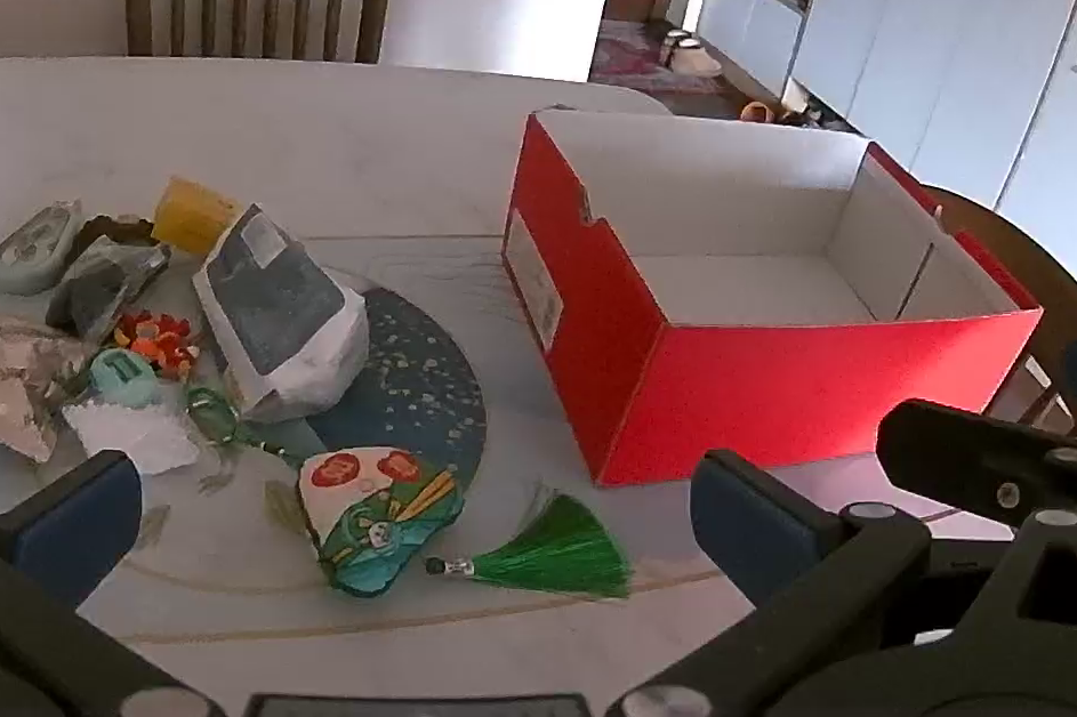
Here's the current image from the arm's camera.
Q1. If a horizontal line swept down the image from its top edge, which would it touch first, the grey-and-white pouch or the green tassel?
A1. the grey-and-white pouch

Q2. If a sheet slid horizontally across the camera's lens and covered the grey-and-white pouch before the green tassel, which side did it come in from, left or right?
A2. left

Q3. If you subtract the horizontal image position of the green tassel from that of the painted sachet seen at column 382, row 518, measured from the left edge, is the result positive?
A3. no

Q4. If a lid made to fit the empty red box seen at column 753, row 379 were put over the grey-and-white pouch, would it be too small?
A4. no

Q5. Suppose the painted sachet seen at column 382, row 518 and the yellow block seen at column 195, row 210 swapped spots. In the image, which side of the painted sachet seen at column 382, row 518 would the yellow block seen at column 195, row 210 then be on: right or left?
A5. right

Q6. Suppose the empty red box seen at column 753, row 379 gets the label 'larger item' and the grey-and-white pouch gets 'smaller item'. Is that labeling mistaken?
A6. no

